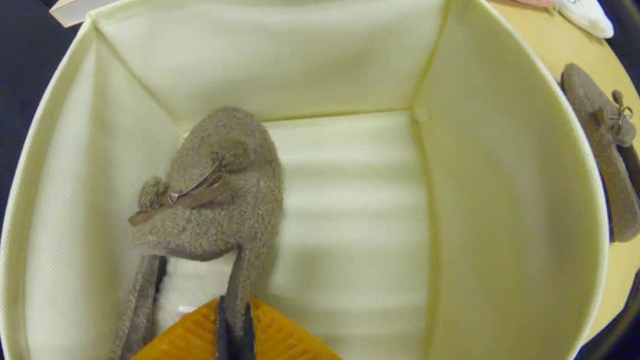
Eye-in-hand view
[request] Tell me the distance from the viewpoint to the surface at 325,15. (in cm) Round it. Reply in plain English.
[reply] That's 12cm.
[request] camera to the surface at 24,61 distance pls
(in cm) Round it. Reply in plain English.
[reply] The surface at 24,61 sits about 38cm away.
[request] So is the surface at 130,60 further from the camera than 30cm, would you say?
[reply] no
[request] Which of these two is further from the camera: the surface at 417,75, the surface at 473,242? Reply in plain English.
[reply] That would be the surface at 417,75.
